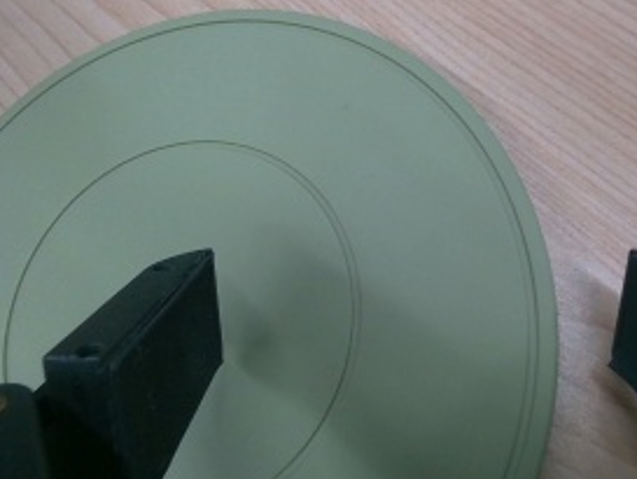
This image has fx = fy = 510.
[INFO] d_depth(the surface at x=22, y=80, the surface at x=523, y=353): 3.2 inches
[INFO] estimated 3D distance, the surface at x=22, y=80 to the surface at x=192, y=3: 2.4 inches
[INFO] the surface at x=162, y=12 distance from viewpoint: 6.5 inches
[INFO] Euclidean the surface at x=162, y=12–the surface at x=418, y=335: 5.1 inches
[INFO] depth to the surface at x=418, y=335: 4.1 inches
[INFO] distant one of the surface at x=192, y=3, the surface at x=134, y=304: The surface at x=192, y=3
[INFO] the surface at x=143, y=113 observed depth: 4.9 inches
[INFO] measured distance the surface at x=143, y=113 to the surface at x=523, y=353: 3.9 inches
